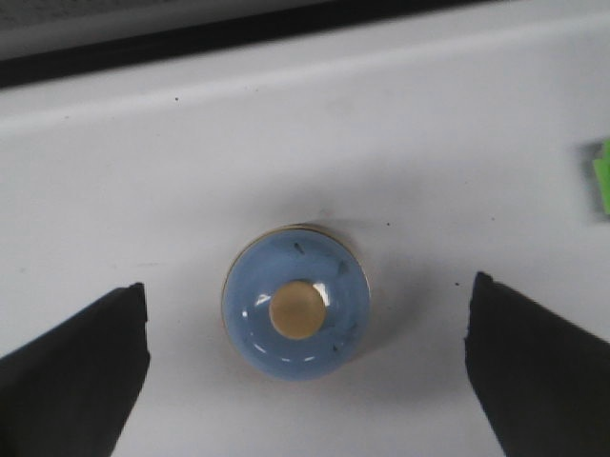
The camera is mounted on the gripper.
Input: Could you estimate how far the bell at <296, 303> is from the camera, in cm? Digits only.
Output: 17.5
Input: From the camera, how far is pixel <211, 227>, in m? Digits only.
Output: 0.219
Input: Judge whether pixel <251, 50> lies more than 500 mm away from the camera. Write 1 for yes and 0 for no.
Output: 0
